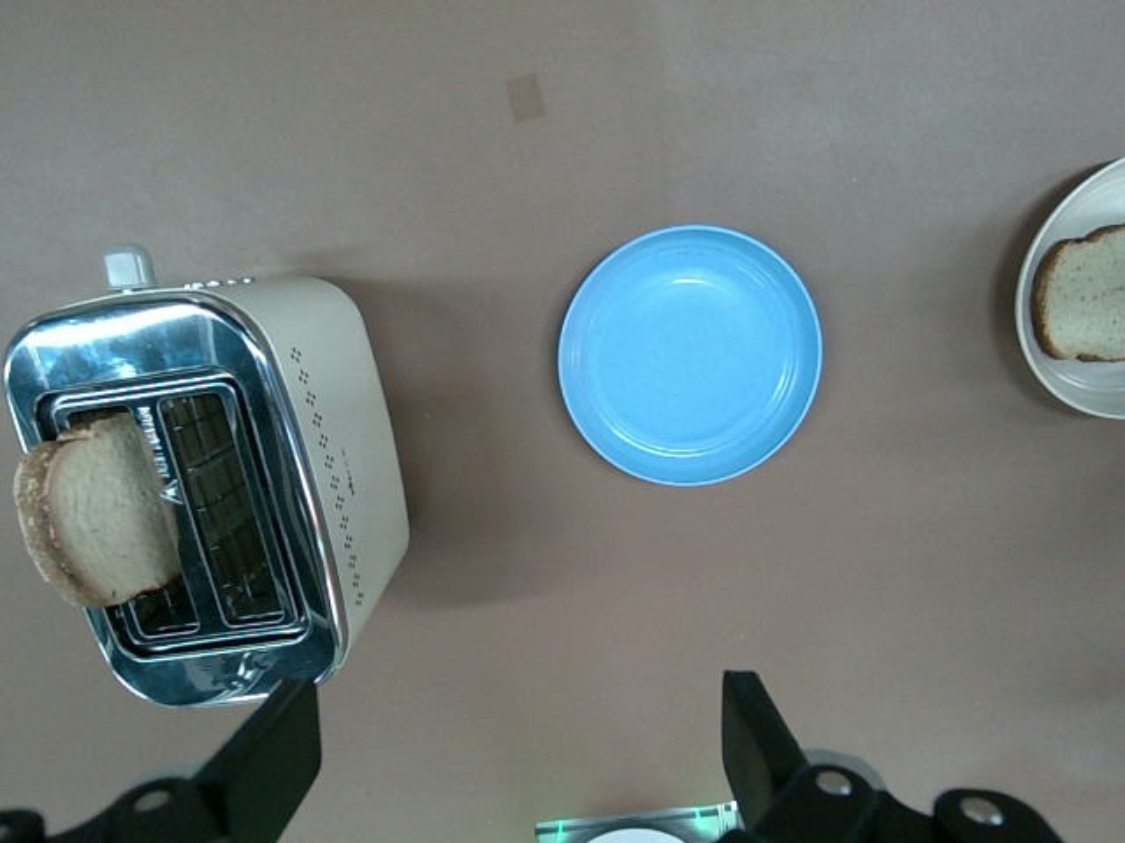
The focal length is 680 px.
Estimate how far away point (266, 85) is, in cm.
49.2
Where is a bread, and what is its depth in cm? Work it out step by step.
Location: (95, 517)
Endpoints: (65, 433), (126, 600)
Size in the image = sqrt((126 - 65)^2 + (600 - 433)^2) = 178 px
True size ≈ 9.6 cm
Distance = focal length * true size / size in the image = 680 * 9.6 / 178 = 36.7 cm
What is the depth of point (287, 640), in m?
0.405
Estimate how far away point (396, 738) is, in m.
0.638
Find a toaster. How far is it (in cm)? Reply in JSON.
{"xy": [243, 376], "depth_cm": 36.2}
